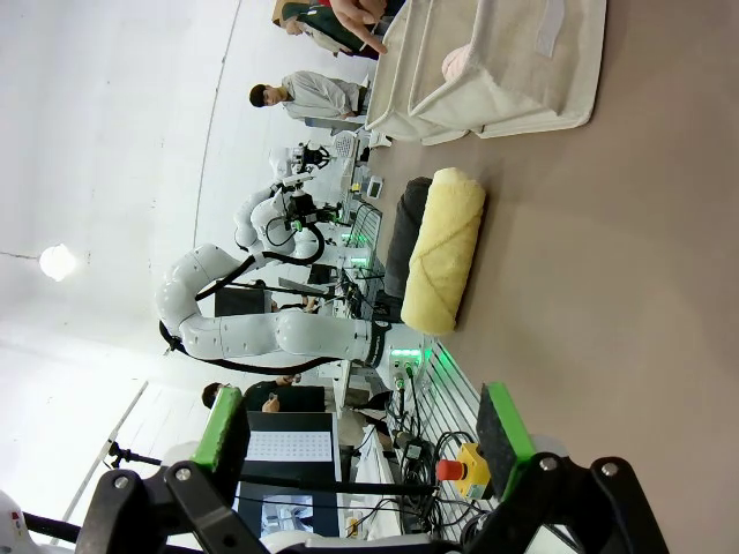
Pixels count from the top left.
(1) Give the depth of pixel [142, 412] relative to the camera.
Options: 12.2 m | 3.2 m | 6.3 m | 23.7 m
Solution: 3.2 m
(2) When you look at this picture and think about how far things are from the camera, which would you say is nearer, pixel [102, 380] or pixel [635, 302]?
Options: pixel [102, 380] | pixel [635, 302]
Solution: pixel [635, 302]
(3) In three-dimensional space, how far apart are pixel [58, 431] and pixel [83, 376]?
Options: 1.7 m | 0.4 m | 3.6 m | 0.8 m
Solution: 0.8 m
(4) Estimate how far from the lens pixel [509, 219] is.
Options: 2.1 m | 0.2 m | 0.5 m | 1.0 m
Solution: 0.5 m
